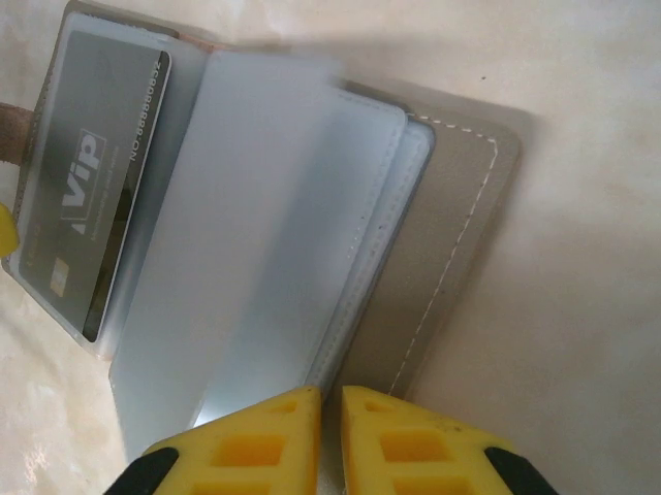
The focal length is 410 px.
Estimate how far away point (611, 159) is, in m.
0.073
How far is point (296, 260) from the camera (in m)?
0.085
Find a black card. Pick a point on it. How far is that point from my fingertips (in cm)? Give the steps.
Where the fingertips would meet: pixel (333, 405), depth ~ 9.3 cm
Black card: pixel (111, 85), depth ~ 11.7 cm
Ahead = object depth - fingertip depth = 11.7 - 9.3 = 2.4 cm
Right of the fingertips ~ -6.5 cm
Down from the fingertips ~ -8.4 cm
Distance = sqrt(ahead**2 + right**2 + down**2) = sqrt(2.4**2 + (-6.5)**2 + (-8.4)**2) = 10.9 cm
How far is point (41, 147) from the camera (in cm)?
13.6
